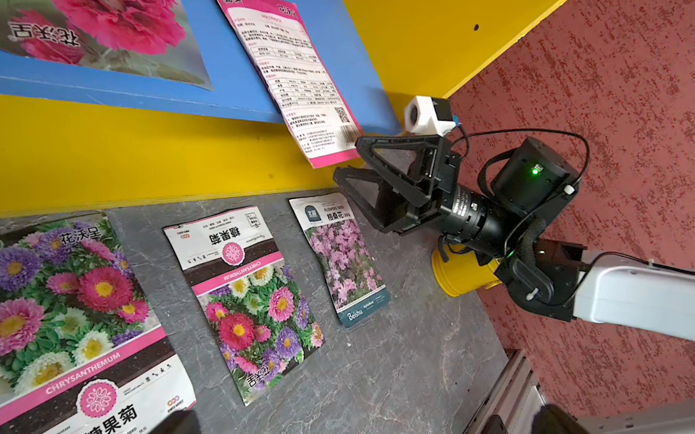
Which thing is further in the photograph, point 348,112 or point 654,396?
point 654,396

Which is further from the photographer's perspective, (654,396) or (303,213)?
(654,396)

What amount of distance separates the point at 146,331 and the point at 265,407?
0.124m

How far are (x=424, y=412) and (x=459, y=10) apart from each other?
47.1 centimetres

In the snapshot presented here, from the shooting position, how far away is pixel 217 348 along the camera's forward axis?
0.325 m

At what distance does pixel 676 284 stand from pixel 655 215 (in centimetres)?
37.9

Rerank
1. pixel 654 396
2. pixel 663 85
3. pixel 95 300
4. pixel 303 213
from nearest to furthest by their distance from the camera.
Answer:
pixel 95 300 < pixel 303 213 < pixel 663 85 < pixel 654 396

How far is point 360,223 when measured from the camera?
21.43 inches

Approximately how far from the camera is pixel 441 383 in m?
0.510

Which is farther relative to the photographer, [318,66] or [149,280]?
[318,66]

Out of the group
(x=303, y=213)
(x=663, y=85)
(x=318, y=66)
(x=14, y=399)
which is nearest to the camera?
(x=14, y=399)

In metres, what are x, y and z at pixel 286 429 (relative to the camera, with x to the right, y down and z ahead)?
(-0.058, 0.191, 0.332)

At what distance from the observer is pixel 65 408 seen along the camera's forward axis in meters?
0.241

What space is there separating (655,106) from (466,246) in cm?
44.2

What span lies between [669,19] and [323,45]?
1.817ft

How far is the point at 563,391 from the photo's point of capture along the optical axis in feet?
2.248

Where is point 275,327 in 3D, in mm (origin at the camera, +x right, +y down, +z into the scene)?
(-75, 110, 371)

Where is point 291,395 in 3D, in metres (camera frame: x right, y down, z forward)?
(-0.055, 0.169, 0.350)

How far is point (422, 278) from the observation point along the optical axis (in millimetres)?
593

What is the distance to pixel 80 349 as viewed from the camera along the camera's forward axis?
26.0 centimetres

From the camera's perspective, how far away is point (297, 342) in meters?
0.378

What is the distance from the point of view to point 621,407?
2.039 feet

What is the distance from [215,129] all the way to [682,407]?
56.1 centimetres
